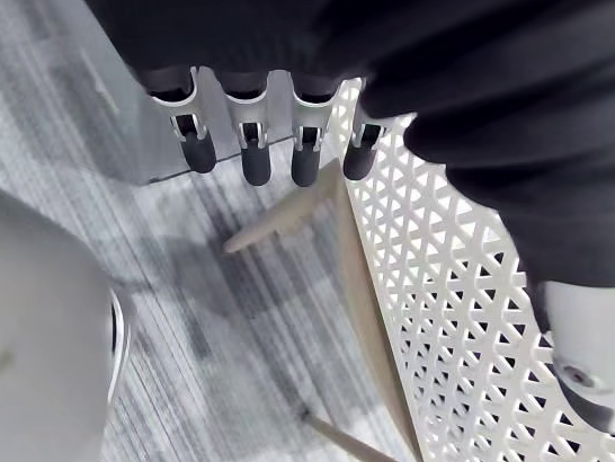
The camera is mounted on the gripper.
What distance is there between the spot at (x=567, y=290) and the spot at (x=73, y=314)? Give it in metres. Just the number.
0.209
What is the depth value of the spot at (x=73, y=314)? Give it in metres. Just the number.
0.181
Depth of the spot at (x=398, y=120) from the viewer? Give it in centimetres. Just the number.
18.6
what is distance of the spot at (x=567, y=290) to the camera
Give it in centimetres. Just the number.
6.8
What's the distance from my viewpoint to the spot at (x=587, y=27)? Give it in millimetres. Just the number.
41
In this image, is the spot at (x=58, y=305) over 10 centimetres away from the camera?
Yes
